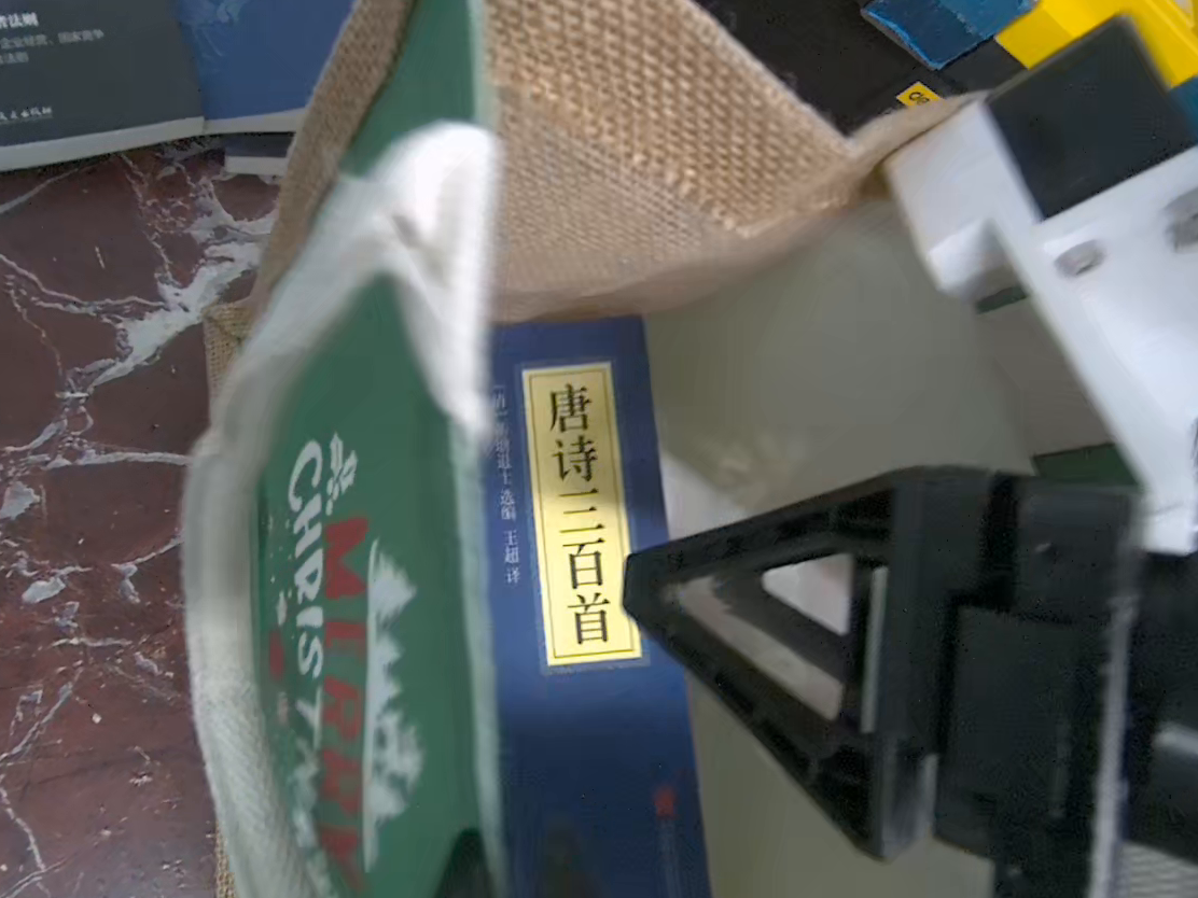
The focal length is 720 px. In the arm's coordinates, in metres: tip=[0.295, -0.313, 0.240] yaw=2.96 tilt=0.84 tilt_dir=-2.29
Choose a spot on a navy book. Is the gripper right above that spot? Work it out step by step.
Navy book: pixel (582, 499)
Going straight down, the gripper lands at: (226, 705)
Gap right in the image ≈ 0.088 m
Gap up in the image ≈ 0.067 m
Image right, in the arm's axes = (cos(yaw), sin(yaw)) = (cos(2.96), sin(2.96)) = (-0.984, 0.181)
Image up, in the arm's axes = (-sin(yaw), cos(yaw)) = (-0.181, -0.984)
Move = gap right * image right + gap up * image up = 0.088 * (-0.984, 0.181) + 0.067 * (-0.181, -0.984) = (-0.099, -0.050) m
Target = tip + move = (0.295, -0.313) + (-0.099, -0.050) = (0.196, -0.363) m
Distance to move = sqrt((-0.099)^2 + (-0.050)^2) = 0.111 m
Lined up (within 0.02 m)? 0.111 >= 0.02, so no
